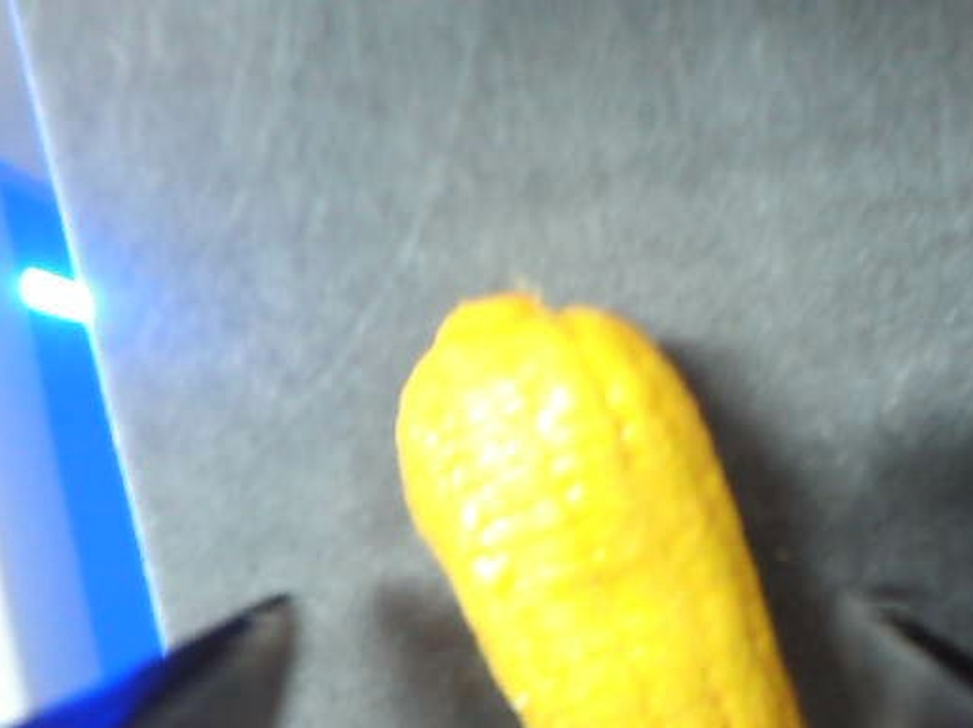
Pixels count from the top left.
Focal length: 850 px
Specify the displacement of the fingertips to the bright yellow corn cob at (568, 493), resolved along the gripper's left-right, up-down and forward-back axes.
[1] 0.3 cm left, 2.8 cm down and 1.6 cm back [2] 0.3 cm left, 2.8 cm up and 1.6 cm back
2
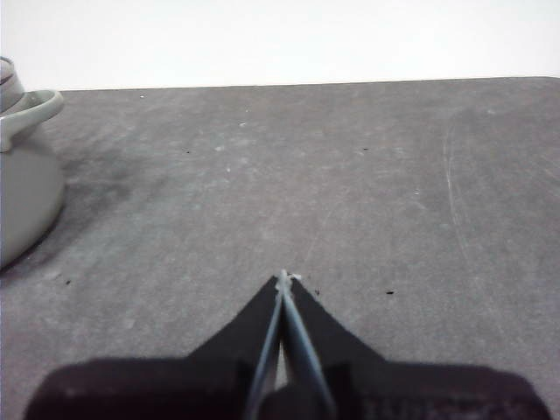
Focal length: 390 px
Specify the displacement of the fingertips to the lid at (10, 87), resolved along the gripper's left-right, up-down and forward-back axes.
[1] 21.2 cm right, 5.0 cm down and 20.3 cm forward [2] 21.2 cm right, 5.0 cm up and 20.3 cm forward [3] 21.2 cm left, 5.0 cm up and 20.3 cm forward [4] 21.2 cm left, 5.0 cm down and 20.3 cm forward
3
